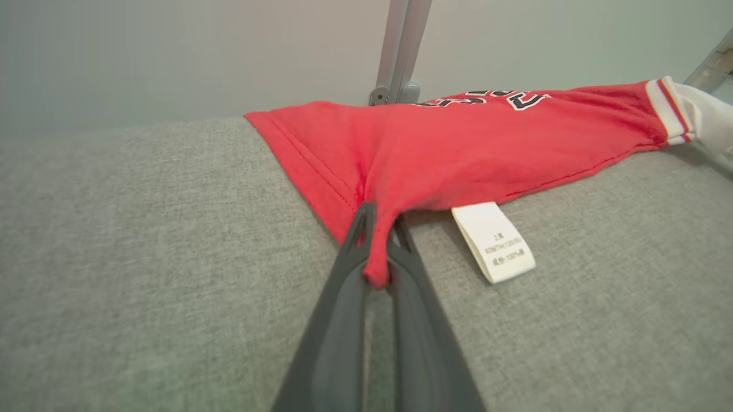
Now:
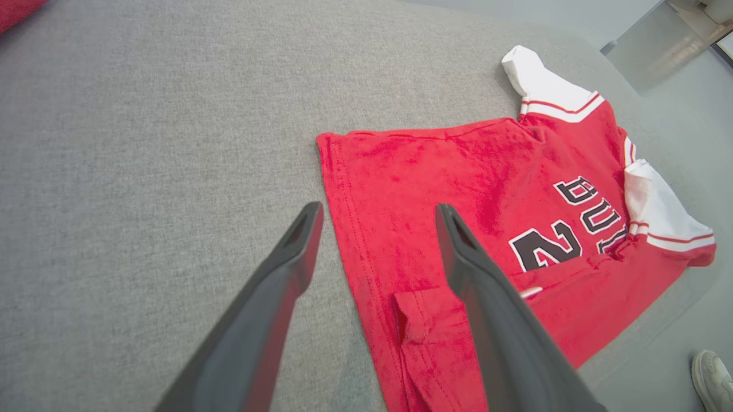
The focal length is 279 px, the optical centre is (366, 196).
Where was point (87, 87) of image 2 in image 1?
out of view
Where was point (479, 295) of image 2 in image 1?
on the gripper
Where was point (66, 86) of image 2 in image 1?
out of view
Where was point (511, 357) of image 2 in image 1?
on the gripper
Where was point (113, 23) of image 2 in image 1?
out of view
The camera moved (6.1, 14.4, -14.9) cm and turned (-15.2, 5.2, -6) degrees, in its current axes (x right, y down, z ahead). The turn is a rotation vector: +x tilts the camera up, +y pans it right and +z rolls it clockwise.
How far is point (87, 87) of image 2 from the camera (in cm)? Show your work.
In image 1: out of view, so can't triangulate
Depth ≈ 18.1 cm
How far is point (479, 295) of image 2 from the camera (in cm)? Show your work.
In image 1: it moves with the camera, so can't triangulate
Depth ≈ 7.1 cm
